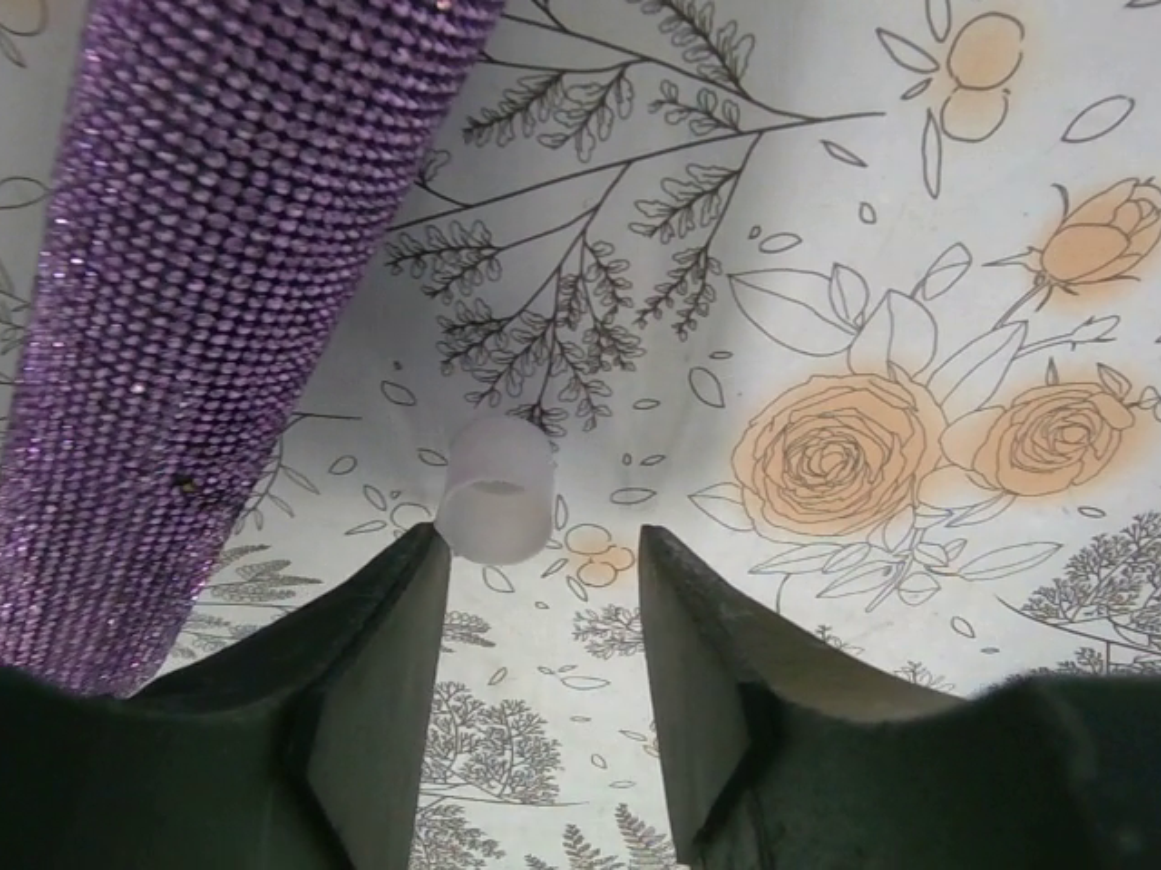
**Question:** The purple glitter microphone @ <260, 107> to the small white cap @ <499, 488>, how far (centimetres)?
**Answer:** 7.2 cm

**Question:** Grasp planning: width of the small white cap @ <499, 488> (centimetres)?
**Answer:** 1.8 cm

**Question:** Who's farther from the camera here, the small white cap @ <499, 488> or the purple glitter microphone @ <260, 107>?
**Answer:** The small white cap

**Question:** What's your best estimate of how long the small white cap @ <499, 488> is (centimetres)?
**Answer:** 2.6 cm

